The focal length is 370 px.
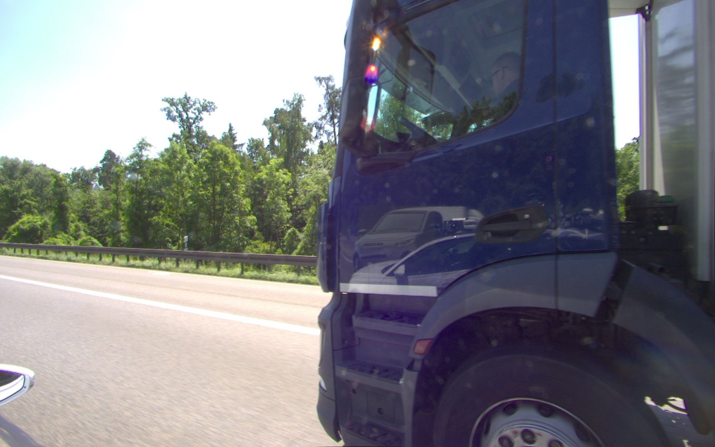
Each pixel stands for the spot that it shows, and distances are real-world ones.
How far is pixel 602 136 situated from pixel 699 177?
56.1 inches

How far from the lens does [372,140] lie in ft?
5.76

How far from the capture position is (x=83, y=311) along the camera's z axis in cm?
705

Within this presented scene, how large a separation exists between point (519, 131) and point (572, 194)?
1.16 ft

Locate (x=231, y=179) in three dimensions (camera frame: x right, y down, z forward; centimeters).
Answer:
(-1038, -401, 2995)

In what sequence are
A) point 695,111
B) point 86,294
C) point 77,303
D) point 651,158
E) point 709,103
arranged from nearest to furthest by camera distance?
point 651,158 < point 709,103 < point 695,111 < point 77,303 < point 86,294

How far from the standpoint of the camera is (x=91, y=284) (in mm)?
10505

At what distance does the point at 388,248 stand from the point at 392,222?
0.14 metres

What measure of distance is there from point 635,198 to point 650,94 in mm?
381

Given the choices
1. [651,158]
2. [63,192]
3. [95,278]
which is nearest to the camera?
[651,158]

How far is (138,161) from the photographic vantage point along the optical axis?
117 ft

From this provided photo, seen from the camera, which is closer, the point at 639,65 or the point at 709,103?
the point at 639,65

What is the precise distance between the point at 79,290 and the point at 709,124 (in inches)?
475

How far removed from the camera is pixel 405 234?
1.95 m

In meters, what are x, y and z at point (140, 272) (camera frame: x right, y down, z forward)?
(-8.21, 1.53, 13.82)

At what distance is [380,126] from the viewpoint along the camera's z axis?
5.51 ft

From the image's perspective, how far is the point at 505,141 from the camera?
1.69 m

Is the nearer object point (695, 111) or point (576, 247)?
point (576, 247)

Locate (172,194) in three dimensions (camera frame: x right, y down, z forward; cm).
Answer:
(-1542, -286, 3048)

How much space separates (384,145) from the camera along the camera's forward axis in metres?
1.82

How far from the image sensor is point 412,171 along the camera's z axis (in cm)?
194

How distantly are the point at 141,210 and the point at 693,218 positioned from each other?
40.3 meters

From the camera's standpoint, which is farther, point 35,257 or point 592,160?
point 35,257
